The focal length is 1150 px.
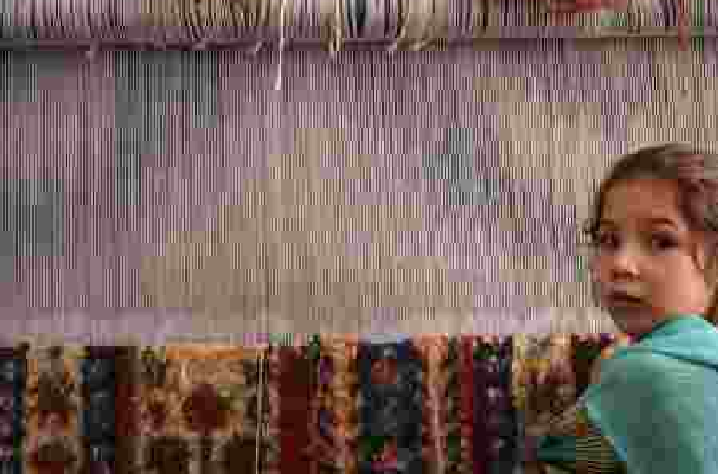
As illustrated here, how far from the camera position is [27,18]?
60.7 inches

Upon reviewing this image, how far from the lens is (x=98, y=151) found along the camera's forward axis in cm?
161

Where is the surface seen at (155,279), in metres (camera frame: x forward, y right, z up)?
(1.61, -0.29, -0.06)

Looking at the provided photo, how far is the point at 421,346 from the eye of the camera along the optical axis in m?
1.61

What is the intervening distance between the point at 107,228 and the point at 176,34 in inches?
11.4

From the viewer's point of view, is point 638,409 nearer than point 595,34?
Yes

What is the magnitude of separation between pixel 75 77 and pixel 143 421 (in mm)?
499

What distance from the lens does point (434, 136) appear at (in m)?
1.66

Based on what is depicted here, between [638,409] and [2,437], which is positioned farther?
[2,437]

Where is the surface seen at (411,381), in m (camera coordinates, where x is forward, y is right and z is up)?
(1.60, 0.07, -0.20)

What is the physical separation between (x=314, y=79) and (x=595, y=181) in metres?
0.43

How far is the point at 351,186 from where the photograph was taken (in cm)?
164

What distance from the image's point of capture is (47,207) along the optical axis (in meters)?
1.60

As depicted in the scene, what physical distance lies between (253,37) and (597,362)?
0.65 m

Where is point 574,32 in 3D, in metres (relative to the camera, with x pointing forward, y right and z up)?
(1.63, 0.30, 0.29)

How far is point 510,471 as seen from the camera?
1.59 metres

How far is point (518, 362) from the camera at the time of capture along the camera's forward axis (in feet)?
5.28

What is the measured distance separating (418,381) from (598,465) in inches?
12.7

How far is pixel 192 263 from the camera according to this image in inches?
63.4

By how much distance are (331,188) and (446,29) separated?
27cm

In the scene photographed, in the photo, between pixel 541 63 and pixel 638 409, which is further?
pixel 541 63
